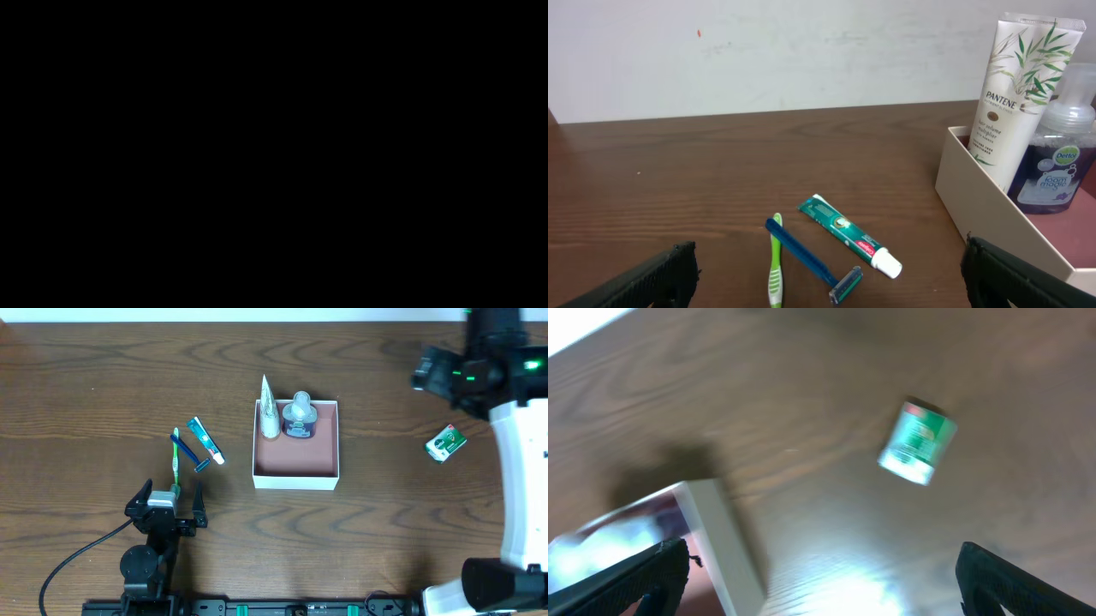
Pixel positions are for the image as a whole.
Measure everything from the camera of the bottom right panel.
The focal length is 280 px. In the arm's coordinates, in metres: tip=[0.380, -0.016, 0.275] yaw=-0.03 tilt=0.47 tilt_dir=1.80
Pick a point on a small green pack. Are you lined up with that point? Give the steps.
Small green pack: pixel (917, 443)
Going straight down, the gripper lands at: (847, 491)
Gap right in the image ≈ 0.086 m
Gap up in the image ≈ 0.064 m
Image right, in the arm's axes = (cos(yaw), sin(yaw)) = (cos(-0.03), sin(-0.03)) = (1.000, -0.030)
Image up, in the arm's axes = (-sin(yaw), cos(yaw)) = (0.030, 1.000)
Move = gap right · image right + gap up · image up = 0.086 · (1.000, -0.030) + 0.064 · (0.030, 1.000) = (0.088, 0.061) m
Target = tip + move = (0.380, -0.016) + (0.088, 0.061) = (0.468, 0.045) m
Length of the move = √(0.088² + 0.061²) = 0.107 m
Lined up (within 0.02 m)? 0.107 ≥ 0.02, so no
